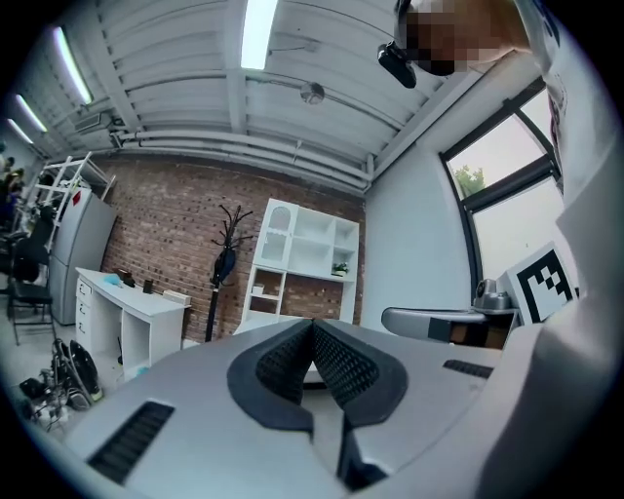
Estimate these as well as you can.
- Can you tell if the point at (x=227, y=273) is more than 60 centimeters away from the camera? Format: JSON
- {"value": true}
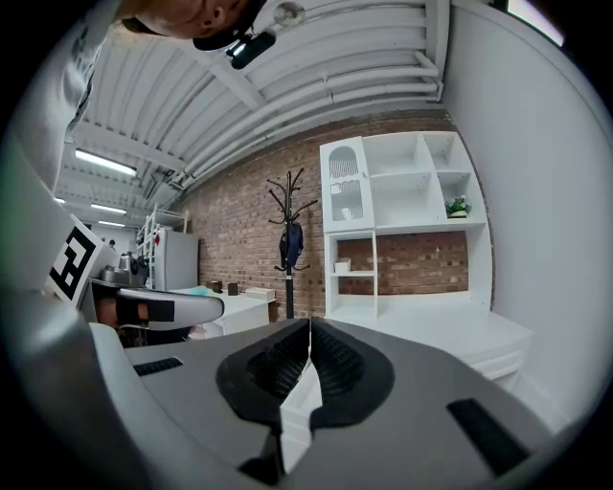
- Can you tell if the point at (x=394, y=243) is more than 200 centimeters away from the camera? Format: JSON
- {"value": false}
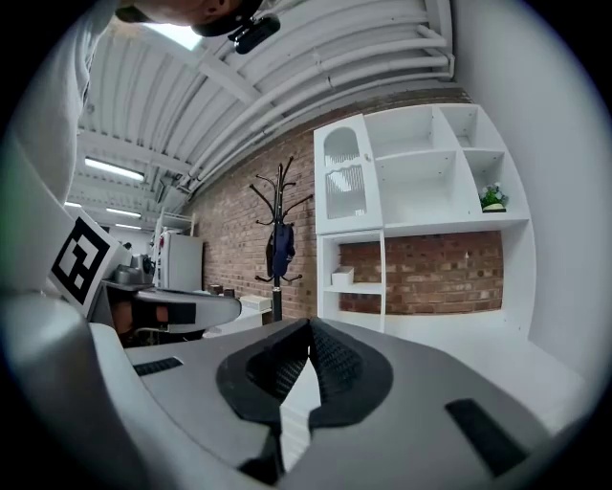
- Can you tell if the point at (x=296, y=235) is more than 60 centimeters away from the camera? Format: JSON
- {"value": true}
